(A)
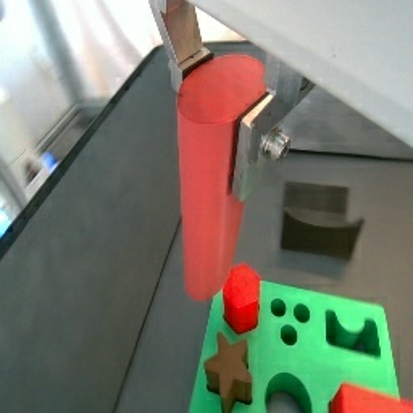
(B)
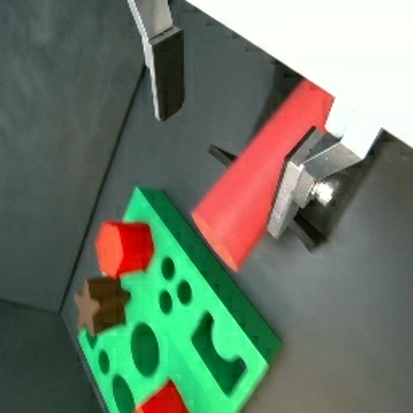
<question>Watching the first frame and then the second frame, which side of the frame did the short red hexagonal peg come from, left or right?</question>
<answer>right</answer>
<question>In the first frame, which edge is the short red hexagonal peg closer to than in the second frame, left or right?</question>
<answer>right</answer>
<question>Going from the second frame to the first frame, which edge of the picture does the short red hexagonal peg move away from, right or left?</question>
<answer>left</answer>
